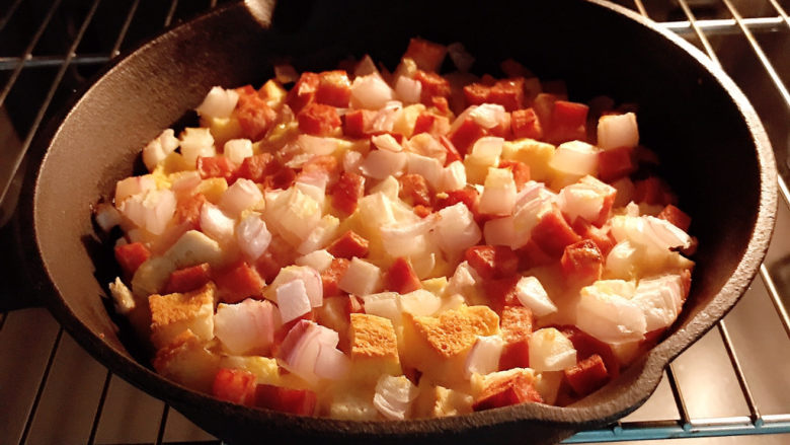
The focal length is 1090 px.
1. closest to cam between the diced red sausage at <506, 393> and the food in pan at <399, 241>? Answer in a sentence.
Of the food in pan at <399, 241> and the diced red sausage at <506, 393>, the one nearer the lens is the diced red sausage.
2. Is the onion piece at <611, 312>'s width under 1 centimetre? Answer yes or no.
No.
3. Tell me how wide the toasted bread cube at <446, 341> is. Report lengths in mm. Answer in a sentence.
The breadth of the toasted bread cube at <446, 341> is about 24 millimetres.
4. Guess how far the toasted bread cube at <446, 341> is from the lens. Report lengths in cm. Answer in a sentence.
The toasted bread cube at <446, 341> sits 36.3 centimetres from the camera.
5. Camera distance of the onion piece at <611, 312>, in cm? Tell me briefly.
The depth of the onion piece at <611, 312> is 36.6 centimetres.
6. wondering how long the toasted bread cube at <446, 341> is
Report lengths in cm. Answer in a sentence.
The estimate for the length of the toasted bread cube at <446, 341> is 3.5 centimetres.
